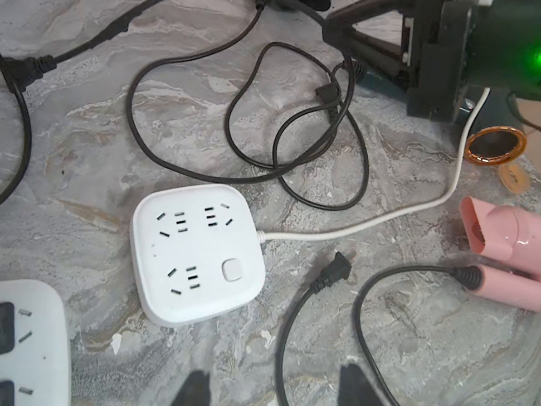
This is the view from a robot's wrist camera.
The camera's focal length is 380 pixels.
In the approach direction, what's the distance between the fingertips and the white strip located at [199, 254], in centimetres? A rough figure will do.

Approximately 17 cm.

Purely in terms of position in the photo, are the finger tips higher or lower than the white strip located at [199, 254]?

Lower.

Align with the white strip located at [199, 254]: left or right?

Left.

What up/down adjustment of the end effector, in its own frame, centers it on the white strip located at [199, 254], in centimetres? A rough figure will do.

10 cm down.

